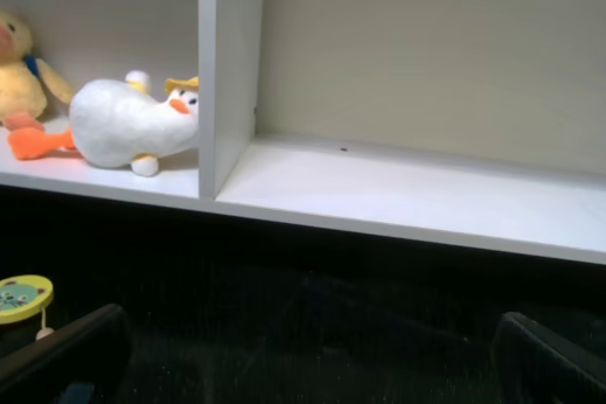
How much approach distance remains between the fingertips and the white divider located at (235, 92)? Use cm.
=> Roughly 26.7 cm.
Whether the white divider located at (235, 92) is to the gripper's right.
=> No.
